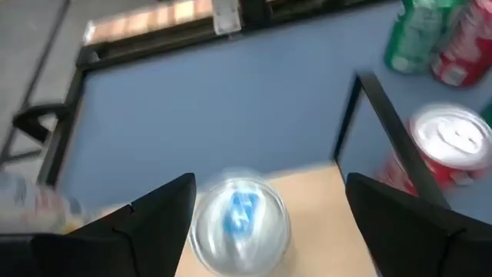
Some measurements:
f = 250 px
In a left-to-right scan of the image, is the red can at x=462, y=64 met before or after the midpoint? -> after
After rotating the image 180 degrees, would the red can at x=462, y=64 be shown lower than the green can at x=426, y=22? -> no
